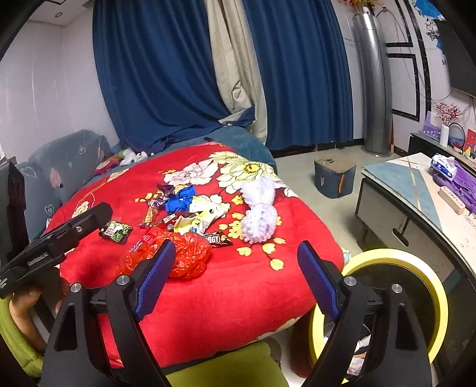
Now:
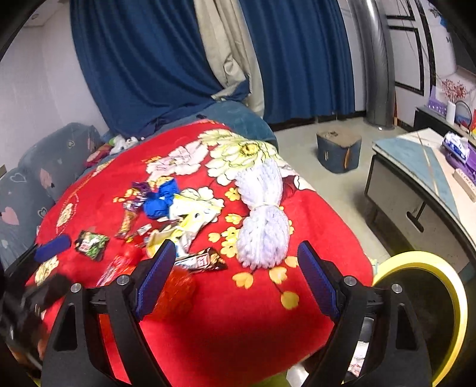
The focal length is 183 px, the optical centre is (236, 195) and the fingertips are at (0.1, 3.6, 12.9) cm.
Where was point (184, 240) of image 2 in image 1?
[200, 226]
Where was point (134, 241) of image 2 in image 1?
[159, 227]
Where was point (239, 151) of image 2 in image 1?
[243, 169]
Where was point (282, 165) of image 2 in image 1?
[276, 180]
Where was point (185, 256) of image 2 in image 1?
[202, 235]
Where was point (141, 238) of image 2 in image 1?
[165, 225]
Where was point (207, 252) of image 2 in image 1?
[218, 234]
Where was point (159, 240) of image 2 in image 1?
[182, 224]
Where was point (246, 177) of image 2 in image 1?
[248, 186]
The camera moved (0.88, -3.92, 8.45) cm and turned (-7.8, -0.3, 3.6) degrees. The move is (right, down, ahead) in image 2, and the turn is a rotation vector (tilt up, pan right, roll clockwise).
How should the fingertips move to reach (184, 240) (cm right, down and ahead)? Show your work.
Match in image 1: (200, 226)
Lens distortion: small
With the camera's turn undone = (200, 226) rotated by (7.8, 0.3, -3.6) degrees = (203, 203)
Disparity in y = 203 - 240 = -37 px
Pixels from centre = 203 - 195 = 8 px
Depth = (focal length · move down - pixels from centre · move ahead) / disparity = (183 · (-3.92) - 8 · 8.45) / (-37) = (-717.36 - 67.6) / (-37) = -784.96 / (-37) = 21.2 cm
Right of the camera ≈ -6.4 cm
Down from the camera ≈ 5.4 cm
From the fingertips = (right, down, depth) - fingertips = (-6.4, 5.4, 21.2) - (0.1, 3.6, 12.9) = (-6.5, 1.8, 8.3) cm
If I closed now, would that point be between the fingertips? no
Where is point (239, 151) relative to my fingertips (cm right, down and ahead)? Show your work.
Match in image 1: (243, 169)
Lens distortion: small
With the camera's turn undone = (243, 169) rotated by (7.8, 0.3, -3.6) degrees = (242, 142)
Disparity in y = 142 - 151 = -9 px, too small to triangulate
Depth by eye ≈ 34.5 cm
Right of the camera ≈ 0.5 cm
Down from the camera ≈ -8.5 cm
From the fingertips = (right, down, depth) - fingertips = (0.5, -8.5, 34.5) - (0.1, 3.6, 12.9) = (0.4, -12.1, 21.6) cm
If I closed now, would that point be between the fingertips? no
